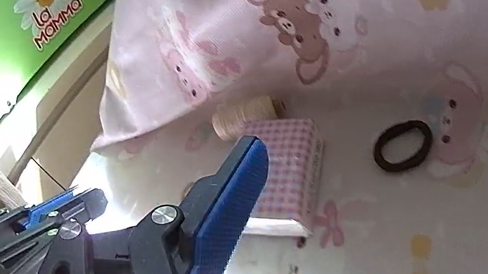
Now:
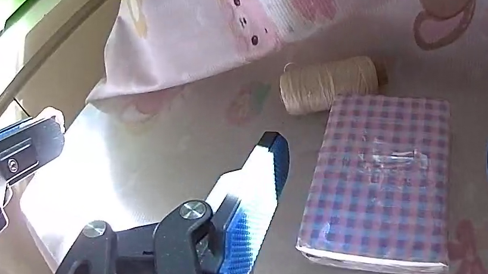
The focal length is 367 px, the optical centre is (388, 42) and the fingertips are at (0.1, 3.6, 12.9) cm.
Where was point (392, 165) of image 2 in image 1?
[274, 164]
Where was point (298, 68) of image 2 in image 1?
[224, 108]
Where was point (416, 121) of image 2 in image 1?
[287, 133]
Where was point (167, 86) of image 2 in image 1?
[144, 131]
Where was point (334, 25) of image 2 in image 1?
[243, 76]
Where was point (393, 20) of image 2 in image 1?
[283, 66]
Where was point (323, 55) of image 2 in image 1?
[242, 97]
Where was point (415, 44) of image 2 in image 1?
[299, 82]
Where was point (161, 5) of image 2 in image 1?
[132, 76]
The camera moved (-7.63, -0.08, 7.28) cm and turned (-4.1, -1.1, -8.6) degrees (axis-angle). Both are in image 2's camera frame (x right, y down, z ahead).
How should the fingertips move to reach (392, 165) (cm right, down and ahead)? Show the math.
Match in image 1: (274, 164)
Lens distortion: too large to triangulate
Depth: about 13.4 cm
Right of the camera: about 0.1 cm
Down from the camera: about 4.7 cm
From the fingertips = (right, down, depth) - fingertips = (0.1, 4.7, 13.4) - (0.1, 3.6, 12.9) = (0.0, 1.1, 0.5) cm
Is that point where the fingertips would close? maybe
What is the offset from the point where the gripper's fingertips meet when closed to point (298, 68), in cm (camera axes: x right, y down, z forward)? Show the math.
Match in image 1: (224, 108)
Lens distortion: too large to triangulate
Depth: about 19.0 cm
Right of the camera = (x - centre x) * depth / focal length = (298 - 388) * 19.0 / 367 = -4.7 cm
Down from the camera = (y - centre y) * depth / focal length = (68 - 42) * 19.0 / 367 = 1.3 cm
From the fingertips = (right, down, depth) - fingertips = (-4.7, 1.3, 19.0) - (0.1, 3.6, 12.9) = (-4.8, -2.3, 6.1) cm
Is that point where the fingertips would close? no
